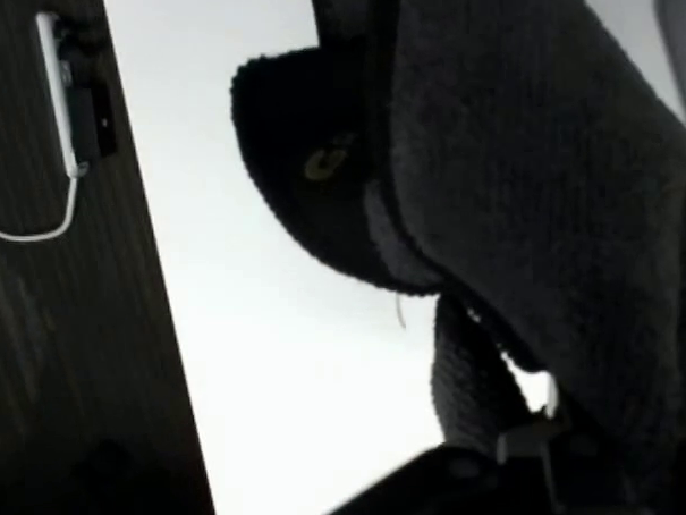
<question>depth from camera for point column 261, row 386
I need it in feet.</question>
<answer>1.3 ft</answer>
<question>Determine whether point column 77, row 94 is positioned at a distance of less than 2.4 ft from the camera.</question>
<answer>no</answer>
<question>please estimate depth for point column 187, row 98
I need it in feet.</question>
<answer>1.1 ft</answer>
<question>Camera distance of point column 175, row 418 (feet)?</question>
<answer>4.8 ft</answer>
<question>0.4 ft — is point column 416, row 186 closer than that to the camera?</question>
<answer>no</answer>
<question>What's the range from the camera to point column 133, row 361 (feet)?</question>
<answer>4.7 ft</answer>
<question>From the camera, how far is point column 47, row 127 (feet)?</question>
<answer>4.3 ft</answer>
